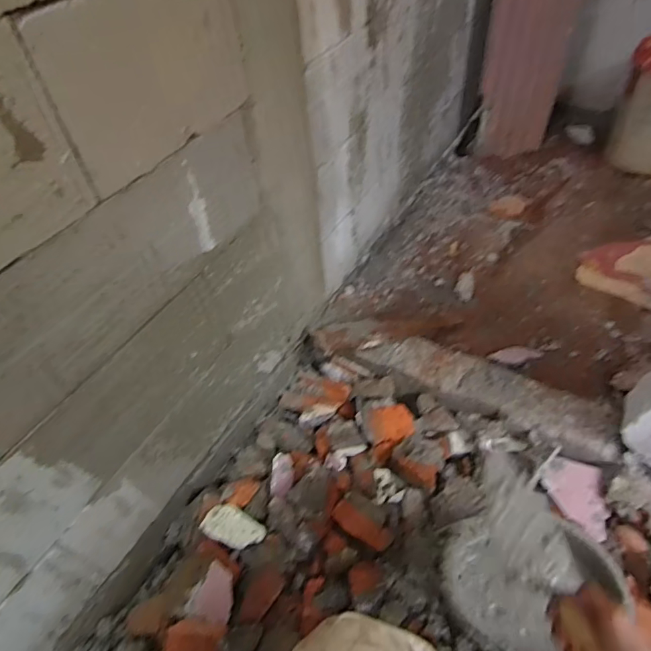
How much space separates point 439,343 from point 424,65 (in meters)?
0.788

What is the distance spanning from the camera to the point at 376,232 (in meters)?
1.432

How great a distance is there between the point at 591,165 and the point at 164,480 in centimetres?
173.0

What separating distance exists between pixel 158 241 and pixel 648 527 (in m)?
0.997

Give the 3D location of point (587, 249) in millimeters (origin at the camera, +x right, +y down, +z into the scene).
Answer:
(782, -227, 1376)

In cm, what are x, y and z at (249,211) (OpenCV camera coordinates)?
(-13.8, -20.7, 83.7)

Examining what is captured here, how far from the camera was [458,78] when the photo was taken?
161.1 centimetres

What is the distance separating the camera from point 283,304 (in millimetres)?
1057

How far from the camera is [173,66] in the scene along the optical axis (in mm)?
595

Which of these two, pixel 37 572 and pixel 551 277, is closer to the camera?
pixel 37 572

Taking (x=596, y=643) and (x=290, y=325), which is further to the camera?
(x=290, y=325)

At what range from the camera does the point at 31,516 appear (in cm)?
63.0

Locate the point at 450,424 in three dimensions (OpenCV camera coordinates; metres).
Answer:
(0.289, 0.228, 1.062)

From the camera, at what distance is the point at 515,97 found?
5.174ft

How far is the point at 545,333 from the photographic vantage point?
1224 mm

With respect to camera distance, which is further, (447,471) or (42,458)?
(447,471)

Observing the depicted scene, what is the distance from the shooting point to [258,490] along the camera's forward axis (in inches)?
39.24

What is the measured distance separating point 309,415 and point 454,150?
1252 millimetres

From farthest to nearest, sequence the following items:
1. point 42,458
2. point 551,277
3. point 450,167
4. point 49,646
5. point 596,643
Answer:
point 450,167 > point 551,277 > point 49,646 > point 42,458 > point 596,643

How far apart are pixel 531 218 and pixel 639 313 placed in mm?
482

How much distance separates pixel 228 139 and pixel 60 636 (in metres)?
0.858

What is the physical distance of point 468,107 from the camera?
1732 mm

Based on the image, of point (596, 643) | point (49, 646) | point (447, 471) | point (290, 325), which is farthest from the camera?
point (290, 325)
